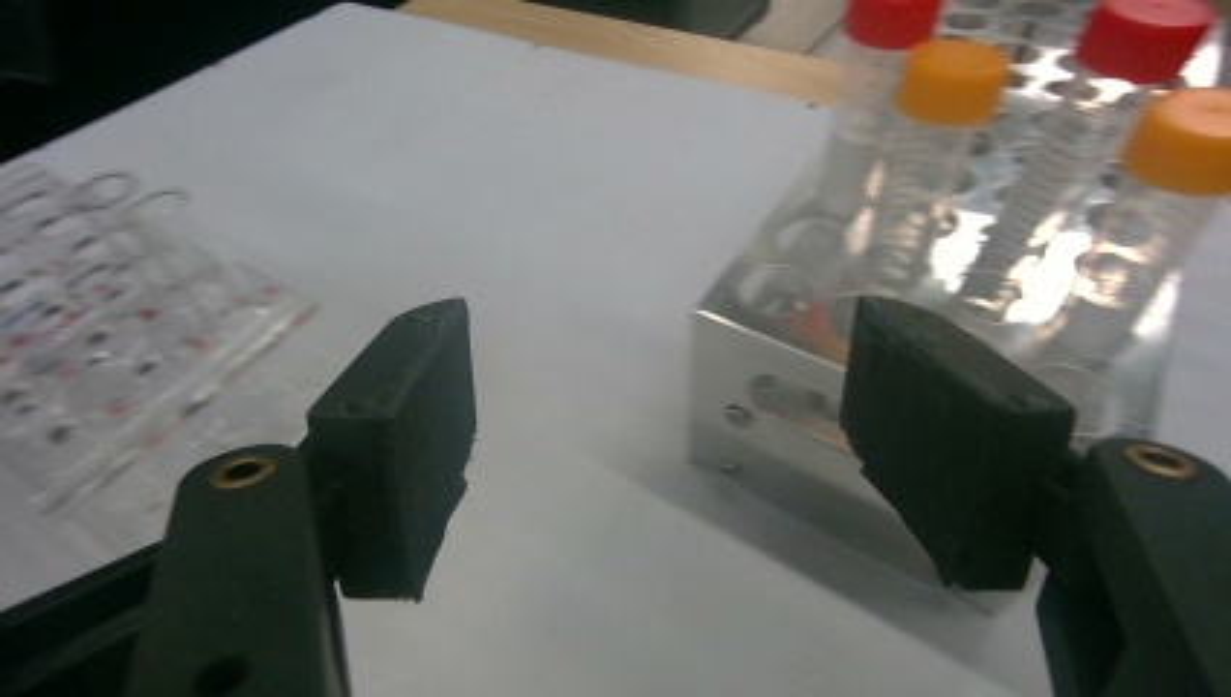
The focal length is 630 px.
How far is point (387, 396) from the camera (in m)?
0.071
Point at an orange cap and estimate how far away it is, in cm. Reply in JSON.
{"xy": [956, 76], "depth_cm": 12.7}
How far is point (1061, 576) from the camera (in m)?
0.068
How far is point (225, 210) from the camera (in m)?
0.333
